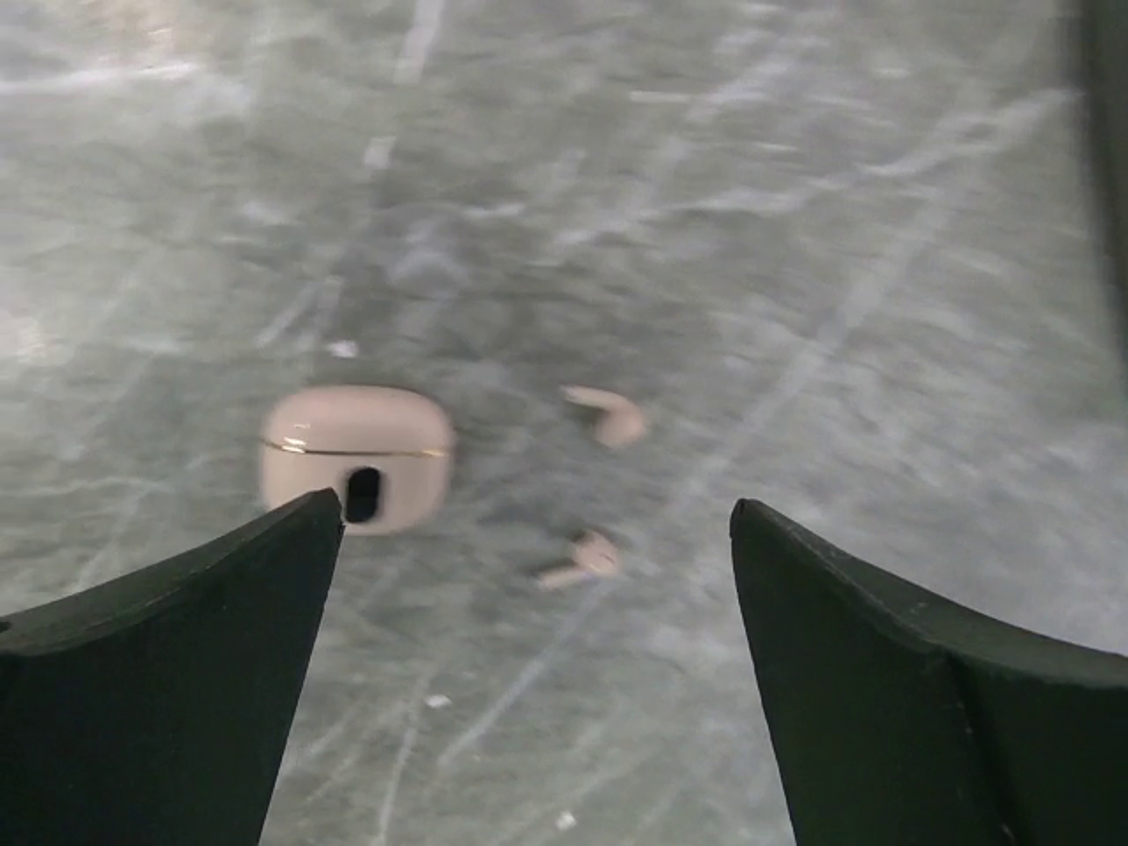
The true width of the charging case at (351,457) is 2.2 inches.
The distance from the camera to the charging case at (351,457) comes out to 7.6 inches.
